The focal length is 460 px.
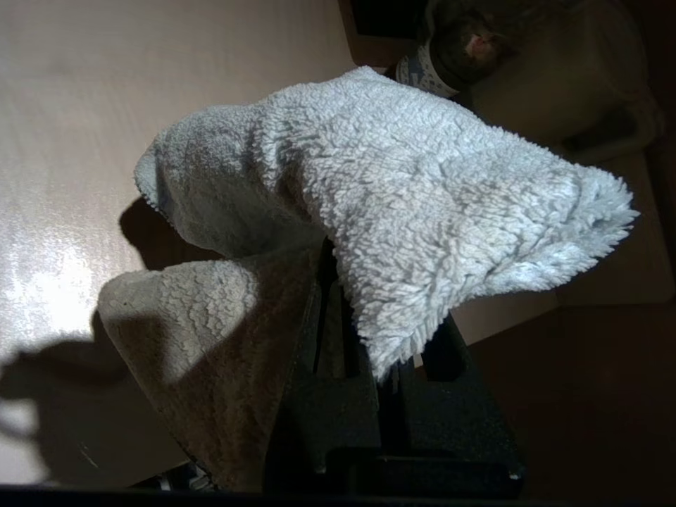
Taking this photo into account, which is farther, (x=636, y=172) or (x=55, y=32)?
(x=636, y=172)

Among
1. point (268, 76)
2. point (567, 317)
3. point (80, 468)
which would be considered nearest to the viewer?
point (80, 468)

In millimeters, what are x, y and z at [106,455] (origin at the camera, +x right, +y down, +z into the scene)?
(-179, 157, 345)

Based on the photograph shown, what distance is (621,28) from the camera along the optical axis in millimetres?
463

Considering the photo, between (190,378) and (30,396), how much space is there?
0.770 ft

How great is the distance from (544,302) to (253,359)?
592 millimetres

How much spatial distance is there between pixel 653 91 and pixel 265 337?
22.67 inches

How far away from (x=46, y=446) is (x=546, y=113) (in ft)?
1.837

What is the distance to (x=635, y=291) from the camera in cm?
58.5

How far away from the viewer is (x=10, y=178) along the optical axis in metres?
0.333

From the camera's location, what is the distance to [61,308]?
1.116ft

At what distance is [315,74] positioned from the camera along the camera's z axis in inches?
19.82

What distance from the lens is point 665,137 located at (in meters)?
0.526

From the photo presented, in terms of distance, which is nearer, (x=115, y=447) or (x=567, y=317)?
(x=115, y=447)

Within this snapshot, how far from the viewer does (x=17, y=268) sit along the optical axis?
328mm

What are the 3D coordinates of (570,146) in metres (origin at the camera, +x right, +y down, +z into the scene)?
(0.280, -0.129, 0.559)

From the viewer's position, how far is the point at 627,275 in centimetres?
58.8

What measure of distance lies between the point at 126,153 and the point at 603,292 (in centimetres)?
59.7

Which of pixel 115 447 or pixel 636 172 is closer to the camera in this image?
pixel 115 447

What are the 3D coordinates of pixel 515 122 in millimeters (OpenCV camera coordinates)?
(200, -148, 526)

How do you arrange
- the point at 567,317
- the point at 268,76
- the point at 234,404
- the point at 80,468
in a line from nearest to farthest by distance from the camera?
1. the point at 234,404
2. the point at 80,468
3. the point at 268,76
4. the point at 567,317

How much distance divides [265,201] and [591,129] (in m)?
0.494

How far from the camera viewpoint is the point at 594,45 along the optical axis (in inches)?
16.87
